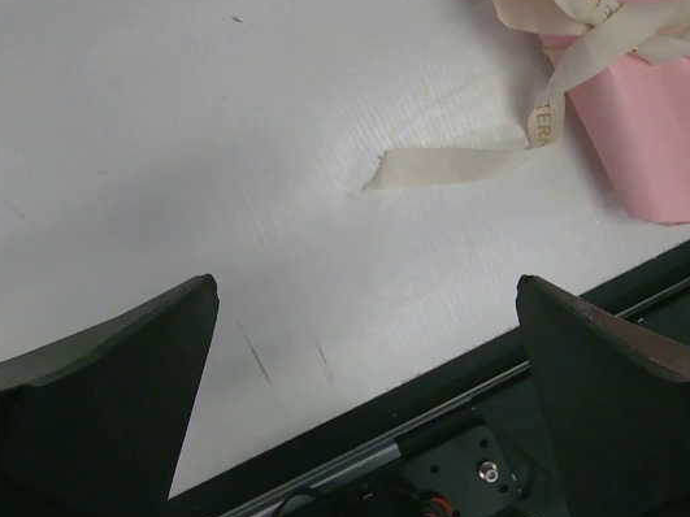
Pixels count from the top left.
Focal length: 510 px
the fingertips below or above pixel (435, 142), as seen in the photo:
below
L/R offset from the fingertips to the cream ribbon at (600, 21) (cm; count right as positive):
+13.2
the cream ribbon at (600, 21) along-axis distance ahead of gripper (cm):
19.3
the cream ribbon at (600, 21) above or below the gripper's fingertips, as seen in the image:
above
